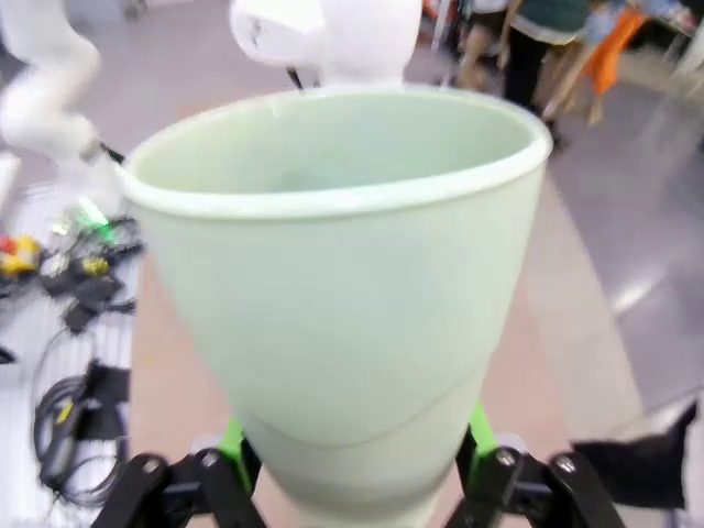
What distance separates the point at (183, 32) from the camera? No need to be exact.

about 2.5 metres

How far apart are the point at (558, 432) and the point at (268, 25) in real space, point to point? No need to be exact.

about 0.6 metres

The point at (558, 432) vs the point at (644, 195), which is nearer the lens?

the point at (558, 432)

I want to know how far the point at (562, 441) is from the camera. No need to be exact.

about 0.5 metres

